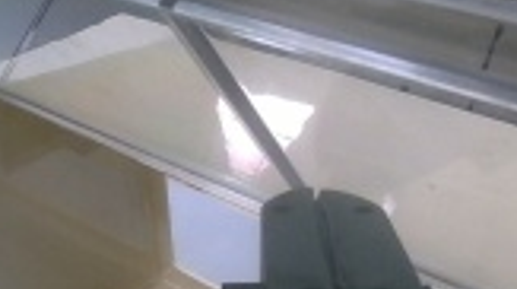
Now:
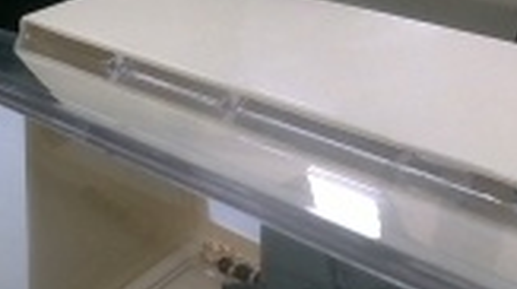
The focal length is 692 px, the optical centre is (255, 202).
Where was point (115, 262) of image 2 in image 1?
out of view
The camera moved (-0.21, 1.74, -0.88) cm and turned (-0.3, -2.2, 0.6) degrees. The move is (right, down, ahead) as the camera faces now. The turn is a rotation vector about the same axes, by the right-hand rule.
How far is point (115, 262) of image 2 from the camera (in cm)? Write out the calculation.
Match in image 1: out of view, so can't triangulate
Estimated depth ≈ 29.0 cm
